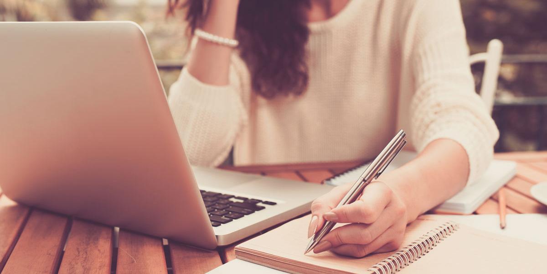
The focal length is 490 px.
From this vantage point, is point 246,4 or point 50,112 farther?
point 246,4

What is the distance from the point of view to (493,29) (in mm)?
5715

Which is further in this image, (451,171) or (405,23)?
(405,23)

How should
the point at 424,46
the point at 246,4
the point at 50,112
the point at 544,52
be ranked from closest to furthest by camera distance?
the point at 50,112
the point at 424,46
the point at 246,4
the point at 544,52

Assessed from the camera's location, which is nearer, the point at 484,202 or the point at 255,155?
the point at 484,202

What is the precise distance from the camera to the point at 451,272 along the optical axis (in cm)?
45

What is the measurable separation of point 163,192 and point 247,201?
0.17 meters

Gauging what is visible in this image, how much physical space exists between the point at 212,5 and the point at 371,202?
72 cm

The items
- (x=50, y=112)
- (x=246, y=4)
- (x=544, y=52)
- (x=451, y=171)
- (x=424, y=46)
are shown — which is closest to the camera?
(x=50, y=112)

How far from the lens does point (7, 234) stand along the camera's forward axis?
627 mm

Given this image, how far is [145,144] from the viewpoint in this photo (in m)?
0.48

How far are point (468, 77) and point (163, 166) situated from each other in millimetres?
673

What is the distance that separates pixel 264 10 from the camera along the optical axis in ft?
4.12

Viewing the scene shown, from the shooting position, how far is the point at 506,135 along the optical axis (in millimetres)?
5180

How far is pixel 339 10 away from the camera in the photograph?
1277mm

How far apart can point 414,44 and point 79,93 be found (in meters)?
0.82

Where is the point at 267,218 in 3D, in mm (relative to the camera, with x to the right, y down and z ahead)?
(-8, 99, 598)

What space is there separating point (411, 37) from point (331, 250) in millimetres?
759

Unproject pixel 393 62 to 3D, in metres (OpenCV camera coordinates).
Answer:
(0.31, -0.19, 1.26)

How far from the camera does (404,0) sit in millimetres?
1161

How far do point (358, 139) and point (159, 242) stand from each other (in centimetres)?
84

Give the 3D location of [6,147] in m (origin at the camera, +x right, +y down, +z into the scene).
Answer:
(-0.35, 0.01, 0.64)

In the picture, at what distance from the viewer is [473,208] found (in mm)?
693
